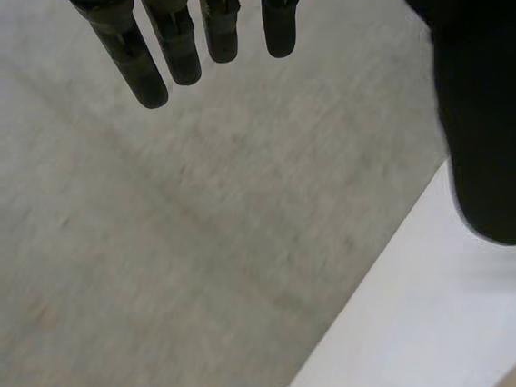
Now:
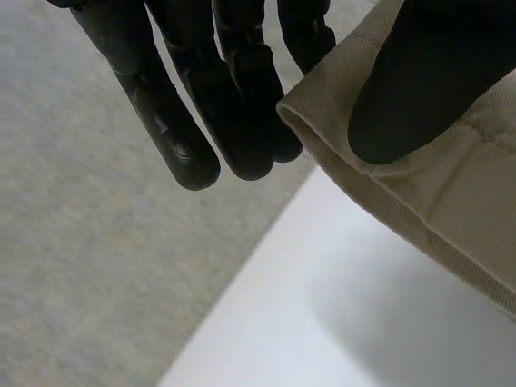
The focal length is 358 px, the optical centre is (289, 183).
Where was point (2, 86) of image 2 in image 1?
[61, 319]
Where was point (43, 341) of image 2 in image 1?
out of view
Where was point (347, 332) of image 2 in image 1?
out of view
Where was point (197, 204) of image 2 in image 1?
out of view
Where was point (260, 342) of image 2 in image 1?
out of view
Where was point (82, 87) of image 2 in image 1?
[119, 317]
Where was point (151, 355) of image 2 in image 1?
out of view
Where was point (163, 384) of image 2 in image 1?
out of view
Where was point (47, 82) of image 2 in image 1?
[94, 314]
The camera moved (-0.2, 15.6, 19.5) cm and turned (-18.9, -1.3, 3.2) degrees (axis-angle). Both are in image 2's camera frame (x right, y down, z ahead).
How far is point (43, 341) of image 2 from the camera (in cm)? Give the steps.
Match in image 1: out of view, so can't triangulate
Estimated depth ≈ 44.2 cm
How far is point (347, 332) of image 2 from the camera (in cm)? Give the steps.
Match in image 1: out of view, so can't triangulate
Estimated depth ≈ 30.5 cm
